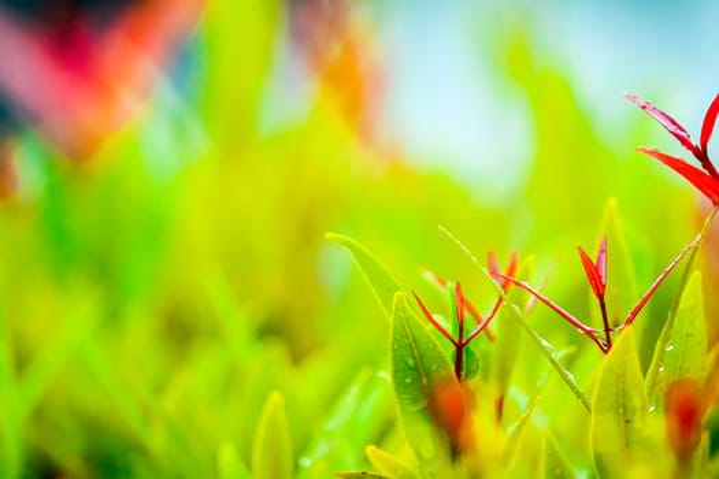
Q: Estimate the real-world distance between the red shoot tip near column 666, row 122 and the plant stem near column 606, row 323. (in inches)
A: 2.1 in.
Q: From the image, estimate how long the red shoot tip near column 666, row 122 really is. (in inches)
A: 0.9 in.
